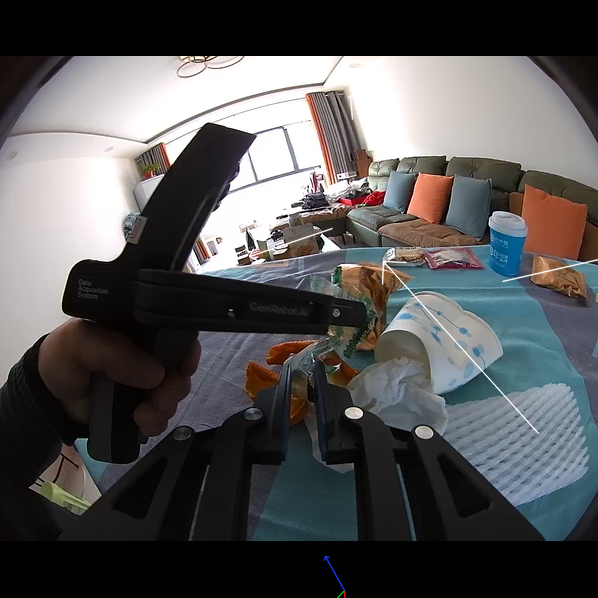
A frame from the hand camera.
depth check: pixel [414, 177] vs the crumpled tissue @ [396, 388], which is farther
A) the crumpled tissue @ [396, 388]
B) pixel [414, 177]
B)
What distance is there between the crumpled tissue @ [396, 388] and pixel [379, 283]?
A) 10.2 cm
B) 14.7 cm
A)
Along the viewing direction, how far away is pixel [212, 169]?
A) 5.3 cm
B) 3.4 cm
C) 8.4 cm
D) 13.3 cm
C)
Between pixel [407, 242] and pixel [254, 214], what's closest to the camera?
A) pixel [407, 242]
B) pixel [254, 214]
A)
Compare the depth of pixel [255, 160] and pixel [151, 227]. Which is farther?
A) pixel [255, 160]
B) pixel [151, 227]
A)
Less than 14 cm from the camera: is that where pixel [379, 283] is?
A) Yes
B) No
B)
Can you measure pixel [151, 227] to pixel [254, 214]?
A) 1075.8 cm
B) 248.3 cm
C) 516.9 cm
C)
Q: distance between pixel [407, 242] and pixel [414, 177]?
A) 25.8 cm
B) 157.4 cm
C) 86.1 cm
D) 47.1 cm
C)
